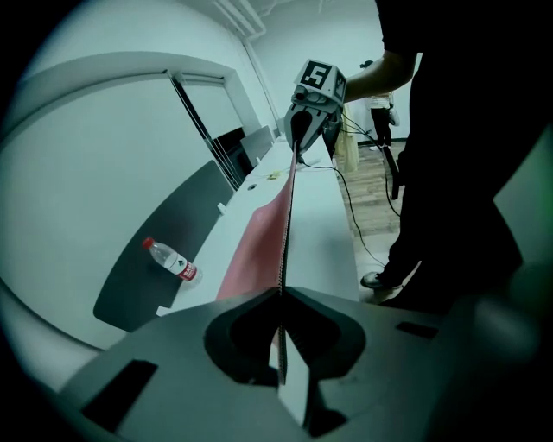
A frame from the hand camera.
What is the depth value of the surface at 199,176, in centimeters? The surface at 199,176 lies at roughly 55.1 centimeters from the camera.
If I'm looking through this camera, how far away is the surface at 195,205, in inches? The estimated depth of the surface at 195,205 from the camera is 20.9 inches.
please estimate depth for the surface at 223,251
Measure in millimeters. The estimated depth of the surface at 223,251 from the camera is 483 millimeters.
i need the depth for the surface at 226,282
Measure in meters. Along the camera's viewing axis, the surface at 226,282 is 0.372 meters out.
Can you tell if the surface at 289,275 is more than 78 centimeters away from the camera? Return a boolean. false
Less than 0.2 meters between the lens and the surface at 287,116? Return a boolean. false
